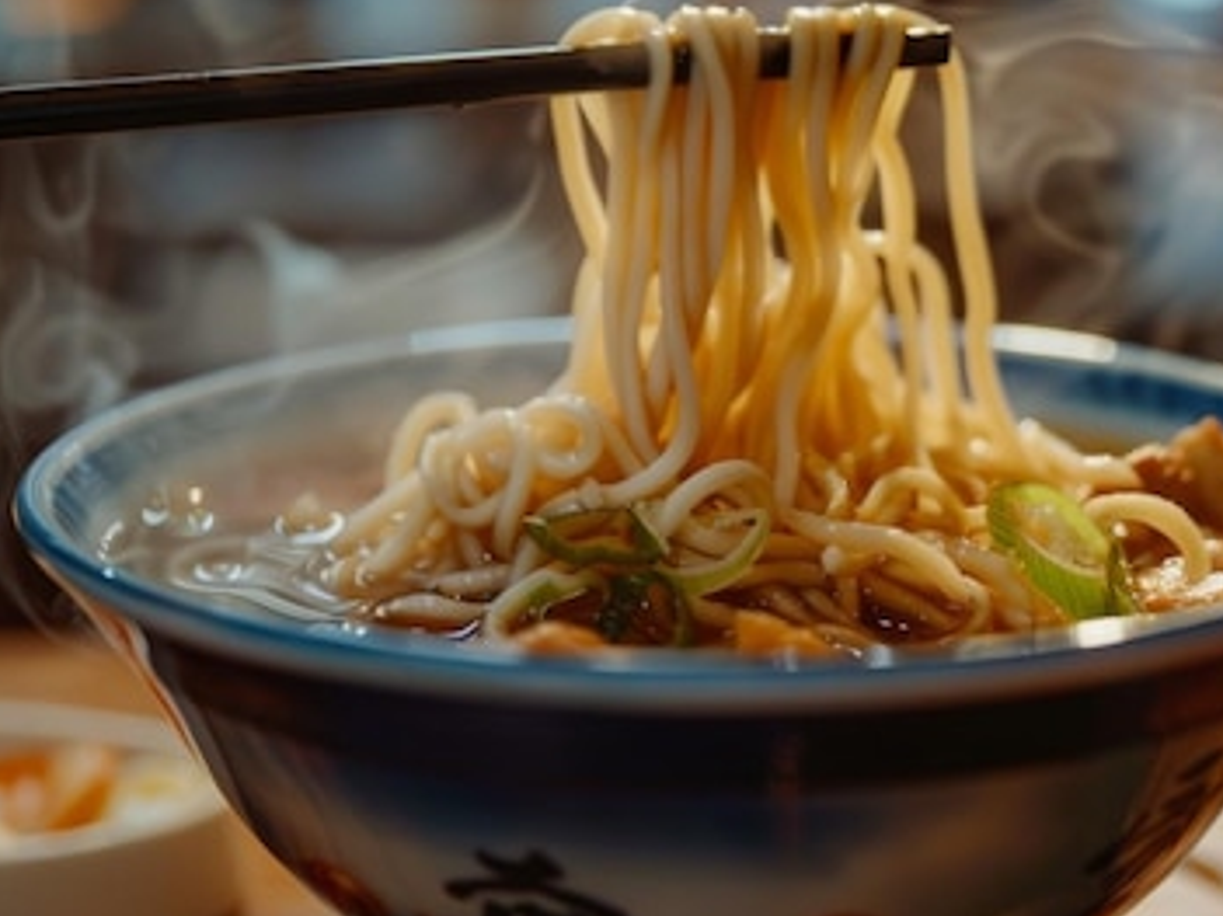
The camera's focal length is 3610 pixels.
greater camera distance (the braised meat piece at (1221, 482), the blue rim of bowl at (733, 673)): The braised meat piece.
